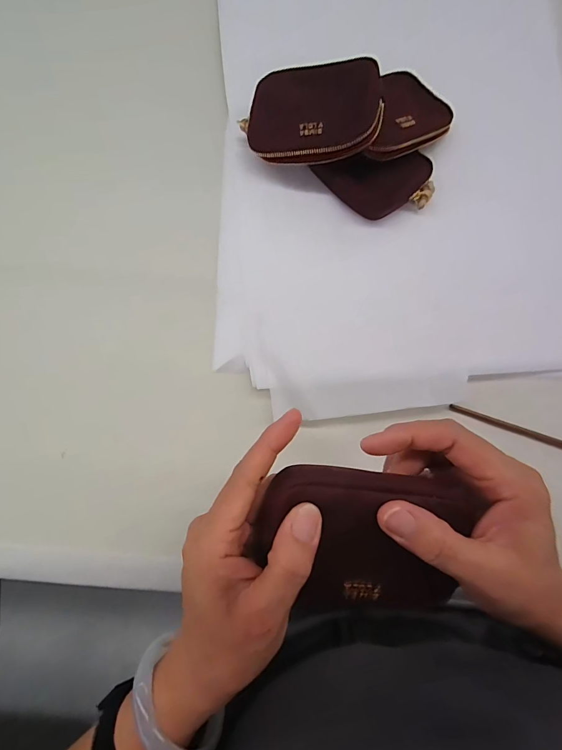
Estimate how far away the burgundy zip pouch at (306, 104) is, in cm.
33.3
